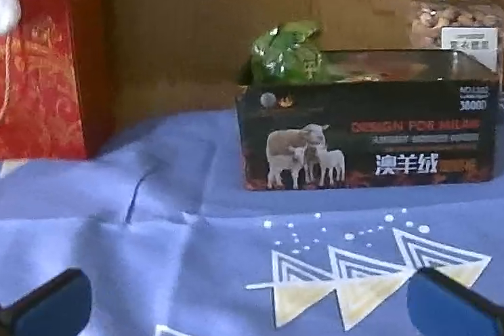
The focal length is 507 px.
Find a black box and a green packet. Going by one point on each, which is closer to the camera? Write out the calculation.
Black box: at (369, 137), depth ~ 36.7 cm
Green packet: at (286, 52), depth ~ 45.4 cm
Depths: 36.7 < 45.4
Closer to the camera: black box
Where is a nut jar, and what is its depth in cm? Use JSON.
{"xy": [457, 23], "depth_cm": 45.8}
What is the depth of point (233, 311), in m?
0.266
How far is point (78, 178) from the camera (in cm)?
41.8
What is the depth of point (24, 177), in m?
0.423
